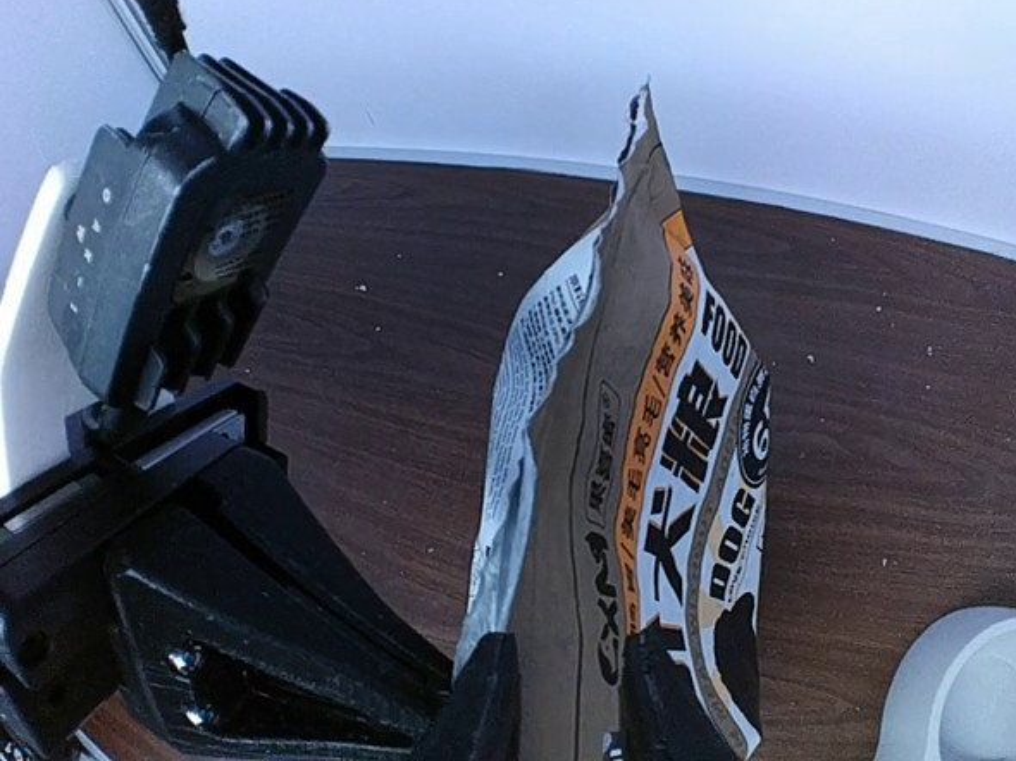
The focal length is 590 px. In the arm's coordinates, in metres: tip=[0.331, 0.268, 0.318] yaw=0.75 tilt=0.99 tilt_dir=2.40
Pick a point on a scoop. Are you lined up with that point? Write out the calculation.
Scoop: at (992, 684)
Spot straight below the gripper: (628, 672)
Gap right in the picture ≈ 0.264 m
Gap up in the picture ≈ -0.055 m
Picture right, in the arm's axes = (cos(yaw), sin(yaw)) = (cos(0.75), sin(0.75)) = (0.732, 0.682)
Picture up, in the arm's axes = (-sin(yaw), cos(yaw)) = (-0.682, 0.732)
Move = gap right · picture right + gap up · picture up = 0.264 · (0.732, 0.682) + (-0.055) · (-0.682, 0.732) = (0.231, 0.140) m
Target = tip + move = (0.331, 0.268) + (0.231, 0.140) = (0.562, 0.408) m
Distance to move = √(0.231² + 0.140²) = 0.270 m
Lined up (within 0.02 m)? 0.270 ≥ 0.02, so no
